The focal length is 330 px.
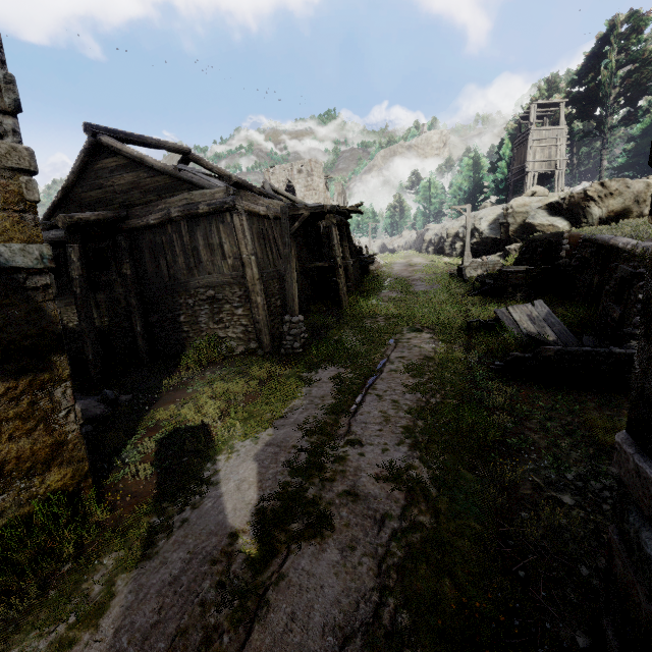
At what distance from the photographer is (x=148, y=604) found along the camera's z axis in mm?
3666

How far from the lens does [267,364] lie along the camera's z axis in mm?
10000

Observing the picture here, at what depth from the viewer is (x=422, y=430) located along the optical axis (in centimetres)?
629

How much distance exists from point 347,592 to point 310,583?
1.47 feet

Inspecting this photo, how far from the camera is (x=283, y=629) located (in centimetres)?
336

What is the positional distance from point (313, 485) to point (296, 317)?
644cm

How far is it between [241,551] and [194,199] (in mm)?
10748

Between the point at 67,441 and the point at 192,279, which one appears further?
the point at 192,279

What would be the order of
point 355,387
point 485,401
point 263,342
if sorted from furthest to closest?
1. point 263,342
2. point 355,387
3. point 485,401

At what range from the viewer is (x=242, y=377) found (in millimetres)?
9578

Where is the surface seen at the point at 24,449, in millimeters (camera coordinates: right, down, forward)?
(-4253, 1749, 4605)

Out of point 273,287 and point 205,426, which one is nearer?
point 205,426

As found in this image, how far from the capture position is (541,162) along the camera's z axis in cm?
3077

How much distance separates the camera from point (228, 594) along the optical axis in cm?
374

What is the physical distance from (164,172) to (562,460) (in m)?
13.5

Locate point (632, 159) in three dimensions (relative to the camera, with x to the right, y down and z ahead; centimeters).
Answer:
(3310, -1801, 3525)

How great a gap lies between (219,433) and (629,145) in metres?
50.0

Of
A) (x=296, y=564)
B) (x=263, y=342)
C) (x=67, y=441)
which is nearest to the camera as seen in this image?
(x=296, y=564)

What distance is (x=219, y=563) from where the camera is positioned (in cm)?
408

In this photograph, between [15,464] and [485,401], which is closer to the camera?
[15,464]

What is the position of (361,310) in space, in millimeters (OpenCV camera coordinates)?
(1519, -682, 14086)

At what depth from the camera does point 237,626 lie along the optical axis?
3.43 m

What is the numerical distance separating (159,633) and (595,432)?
278 inches
